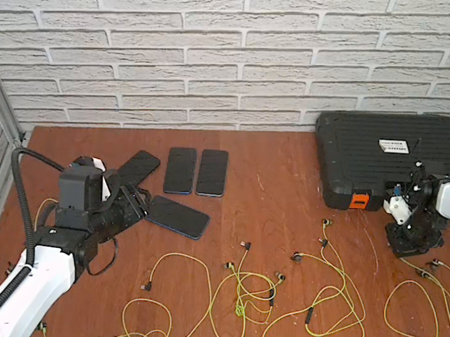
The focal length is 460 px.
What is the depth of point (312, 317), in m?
0.92
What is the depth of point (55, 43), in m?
1.06
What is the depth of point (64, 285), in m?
0.59
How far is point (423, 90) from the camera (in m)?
1.16
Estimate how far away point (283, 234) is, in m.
1.04
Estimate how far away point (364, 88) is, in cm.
115.9
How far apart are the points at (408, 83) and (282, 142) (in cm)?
34.4
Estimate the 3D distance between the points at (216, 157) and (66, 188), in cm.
58.4
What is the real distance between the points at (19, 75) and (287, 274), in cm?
79.5
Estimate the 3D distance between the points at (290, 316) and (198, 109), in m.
0.58
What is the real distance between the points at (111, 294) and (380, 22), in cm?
83.2
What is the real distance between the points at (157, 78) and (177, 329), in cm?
60.1
